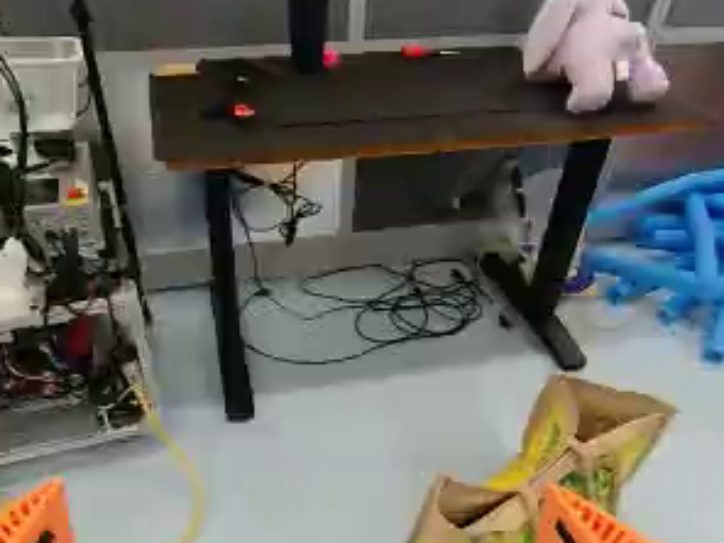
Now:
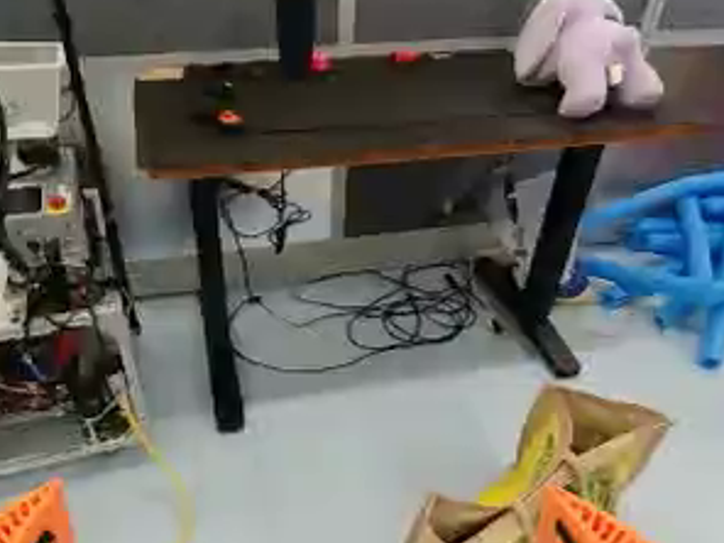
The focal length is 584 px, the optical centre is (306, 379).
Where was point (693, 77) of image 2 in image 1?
[699, 73]
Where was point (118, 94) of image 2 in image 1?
[133, 88]
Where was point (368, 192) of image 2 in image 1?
[376, 185]
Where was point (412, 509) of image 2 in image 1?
[421, 493]
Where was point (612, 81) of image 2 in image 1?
[619, 77]
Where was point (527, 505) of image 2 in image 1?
[533, 489]
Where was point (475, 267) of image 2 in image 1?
[482, 262]
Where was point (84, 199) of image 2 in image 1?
[100, 191]
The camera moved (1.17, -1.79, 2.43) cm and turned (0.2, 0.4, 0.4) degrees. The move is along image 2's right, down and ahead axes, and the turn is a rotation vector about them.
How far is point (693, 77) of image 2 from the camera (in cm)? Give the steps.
Match in image 1: (699, 73)
Lens distortion: small
Corrected for the turn = (699, 73) rotated by (-0.2, -0.4, -0.4) degrees = (690, 74)
Disparity in x = 690 - 693 = -3 px, too small to triangulate
Depth ≈ 168.3 cm
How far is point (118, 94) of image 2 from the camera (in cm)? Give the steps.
Match in image 1: (133, 88)
Lens distortion: small
Corrected for the turn = (133, 88) rotated by (-0.2, -0.4, -0.4) degrees = (127, 91)
Disparity in x = 127 - 118 = 9 px, too small to triangulate
Depth ≈ 137.6 cm
